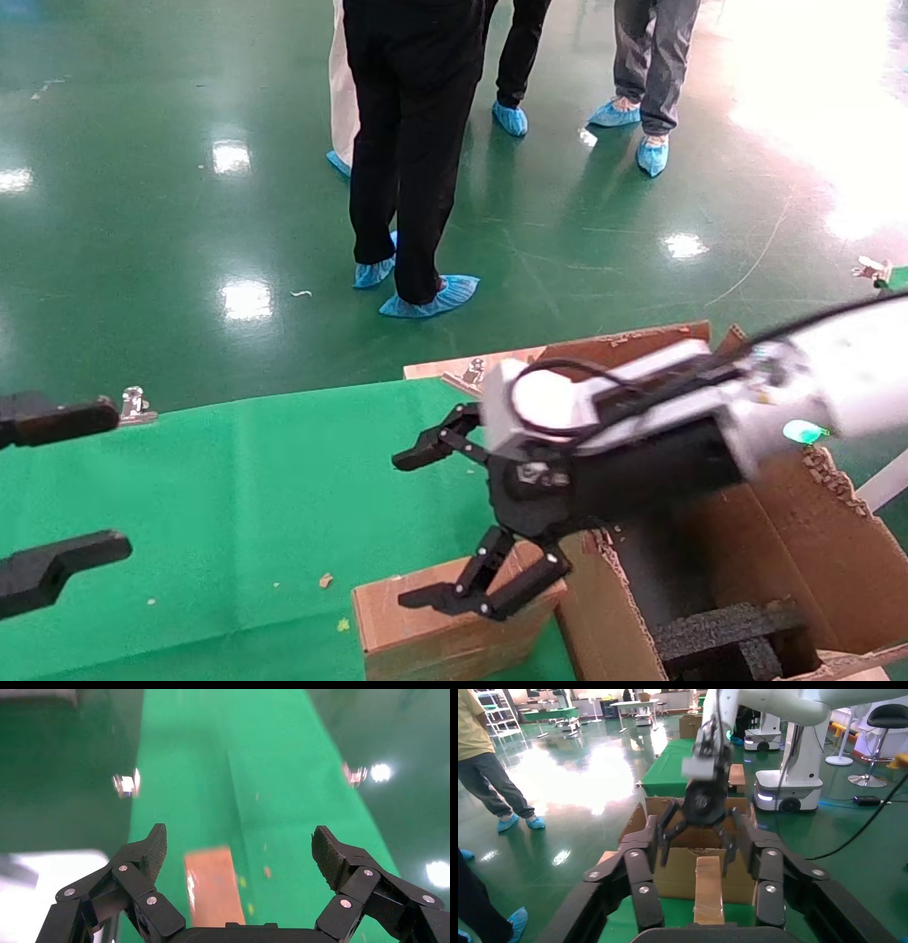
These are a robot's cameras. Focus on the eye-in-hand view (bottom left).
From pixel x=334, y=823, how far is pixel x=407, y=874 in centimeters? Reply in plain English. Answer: About 18.8 centimeters.
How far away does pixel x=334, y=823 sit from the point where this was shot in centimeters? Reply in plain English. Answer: Estimated at 55.8 centimeters.
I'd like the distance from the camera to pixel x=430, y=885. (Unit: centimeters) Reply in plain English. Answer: Looks like 49.8 centimeters.
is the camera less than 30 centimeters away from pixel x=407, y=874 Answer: no
